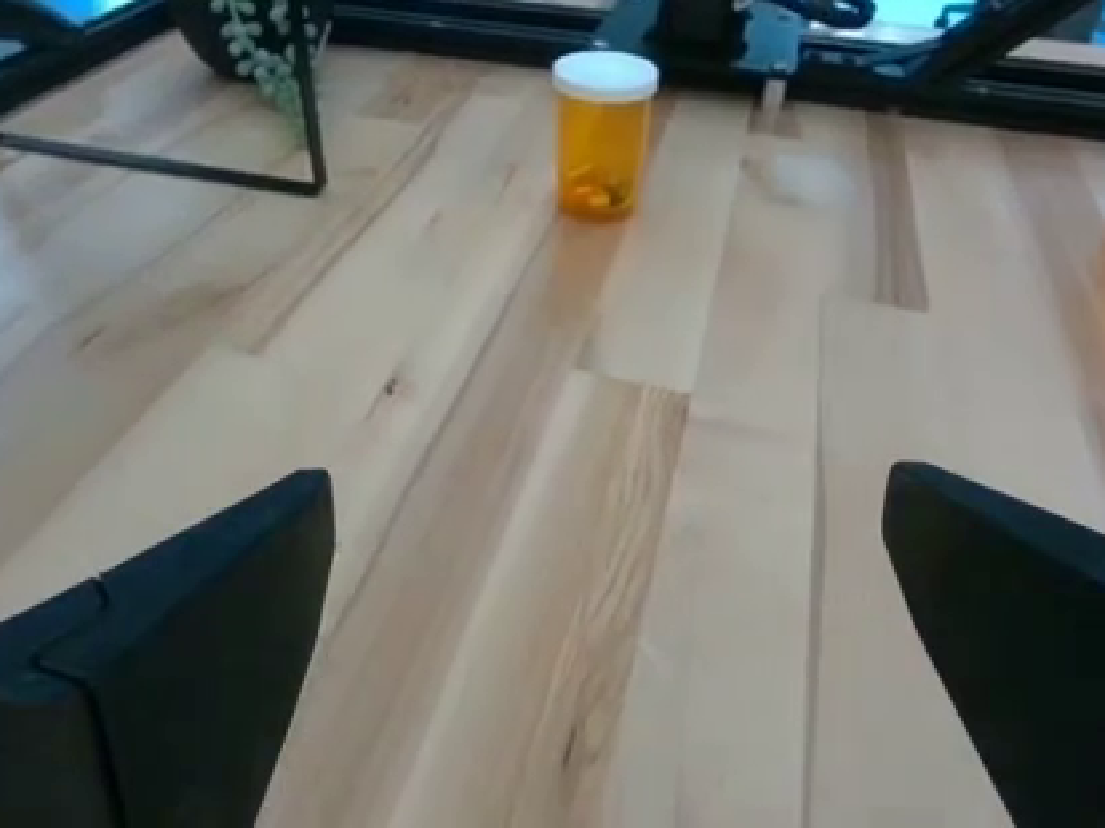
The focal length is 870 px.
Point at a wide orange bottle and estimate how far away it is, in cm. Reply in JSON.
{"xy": [599, 129], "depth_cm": 37.7}
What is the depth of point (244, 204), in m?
0.41
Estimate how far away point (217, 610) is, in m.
0.08
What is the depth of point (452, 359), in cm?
31.9
